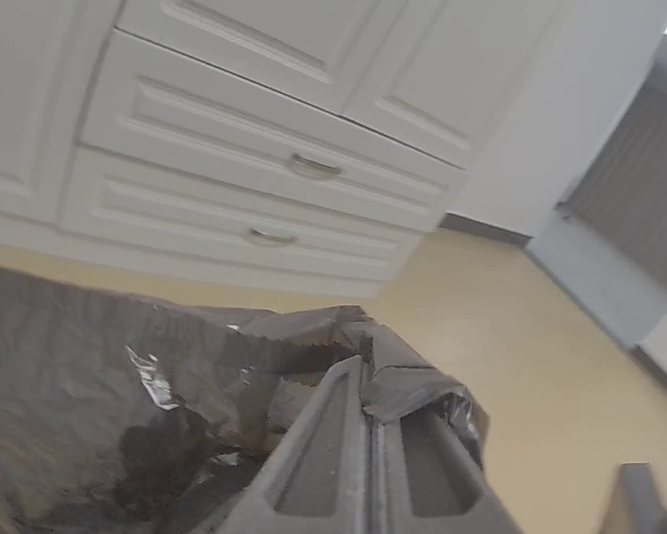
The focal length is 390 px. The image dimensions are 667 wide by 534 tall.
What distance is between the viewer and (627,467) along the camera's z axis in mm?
957

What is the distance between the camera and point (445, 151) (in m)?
0.808

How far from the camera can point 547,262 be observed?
2.383m

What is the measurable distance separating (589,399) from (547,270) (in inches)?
48.23

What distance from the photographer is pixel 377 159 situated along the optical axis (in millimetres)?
745

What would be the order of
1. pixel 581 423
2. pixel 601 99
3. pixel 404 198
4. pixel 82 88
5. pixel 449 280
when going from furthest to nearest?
pixel 601 99 → pixel 449 280 → pixel 581 423 → pixel 404 198 → pixel 82 88

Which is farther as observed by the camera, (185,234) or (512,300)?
(512,300)

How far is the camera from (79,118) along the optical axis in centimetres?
49.7

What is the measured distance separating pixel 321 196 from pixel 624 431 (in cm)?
132.7

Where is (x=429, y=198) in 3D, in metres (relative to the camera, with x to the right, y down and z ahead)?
(0.225, -0.156, 0.882)

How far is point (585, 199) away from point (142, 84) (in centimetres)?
683.2

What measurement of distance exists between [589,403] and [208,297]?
1.281 metres

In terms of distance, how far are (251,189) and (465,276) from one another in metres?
1.157

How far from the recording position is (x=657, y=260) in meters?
4.244

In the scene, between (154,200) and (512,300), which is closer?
(154,200)

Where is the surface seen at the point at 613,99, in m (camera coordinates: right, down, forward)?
(1.668, -0.914, 1.789)

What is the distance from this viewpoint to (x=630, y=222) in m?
4.899

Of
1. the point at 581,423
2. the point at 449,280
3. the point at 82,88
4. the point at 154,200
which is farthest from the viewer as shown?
the point at 449,280

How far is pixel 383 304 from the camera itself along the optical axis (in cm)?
112.3

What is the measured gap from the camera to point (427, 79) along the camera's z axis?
66.5cm

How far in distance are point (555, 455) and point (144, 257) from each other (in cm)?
109.6

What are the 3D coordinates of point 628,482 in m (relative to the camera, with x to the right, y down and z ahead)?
(0.829, 0.693, 0.915)

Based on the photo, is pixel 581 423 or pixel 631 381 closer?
pixel 581 423
